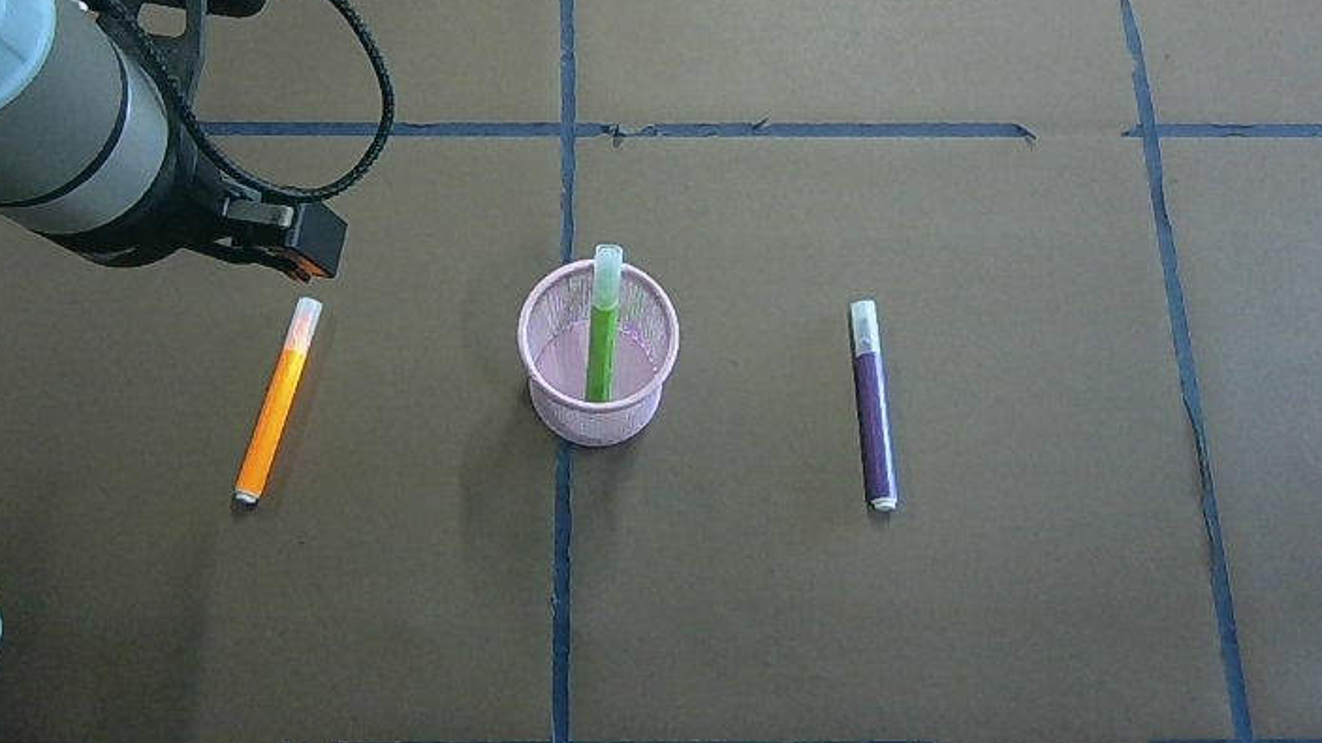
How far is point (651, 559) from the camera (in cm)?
79.6
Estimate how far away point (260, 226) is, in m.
0.57
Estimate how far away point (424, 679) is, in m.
0.77
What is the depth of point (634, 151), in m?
0.89
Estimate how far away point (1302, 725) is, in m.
0.77
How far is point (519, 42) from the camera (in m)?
0.92
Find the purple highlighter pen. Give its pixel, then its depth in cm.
(865, 316), 85.2 cm
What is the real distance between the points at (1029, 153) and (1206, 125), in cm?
12.5
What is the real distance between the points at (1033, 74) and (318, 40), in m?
0.50
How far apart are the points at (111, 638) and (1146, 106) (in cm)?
75.4
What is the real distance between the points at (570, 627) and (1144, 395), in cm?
38.9
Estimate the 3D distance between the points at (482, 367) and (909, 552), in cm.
28.6
